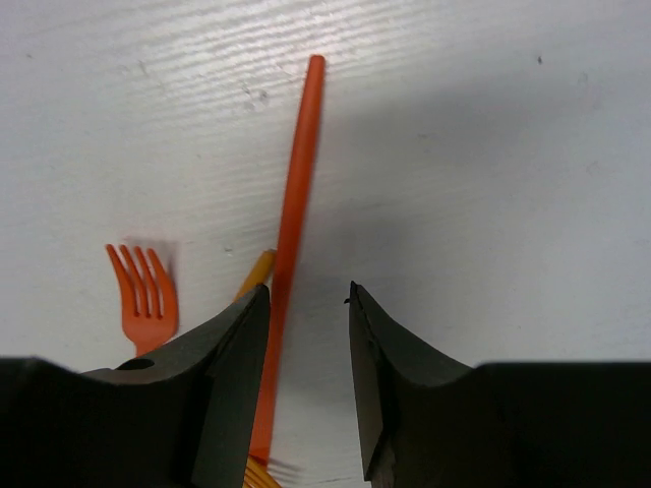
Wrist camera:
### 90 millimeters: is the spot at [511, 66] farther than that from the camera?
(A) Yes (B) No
(A) Yes

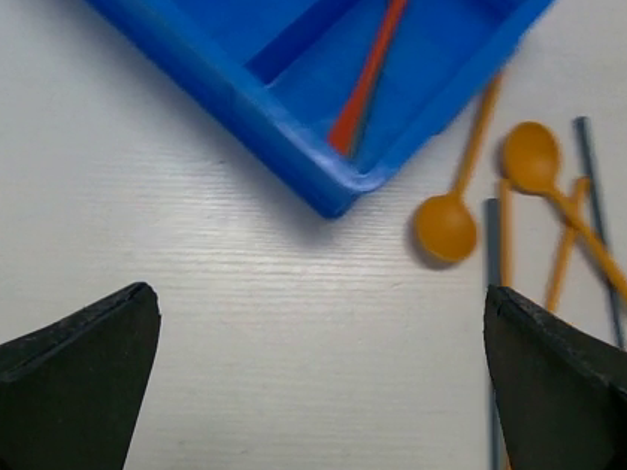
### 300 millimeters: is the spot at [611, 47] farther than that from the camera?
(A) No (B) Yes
(B) Yes

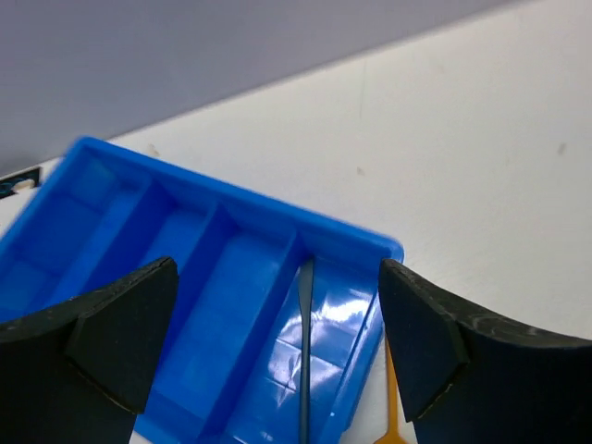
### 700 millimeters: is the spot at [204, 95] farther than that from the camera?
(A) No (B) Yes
(A) No

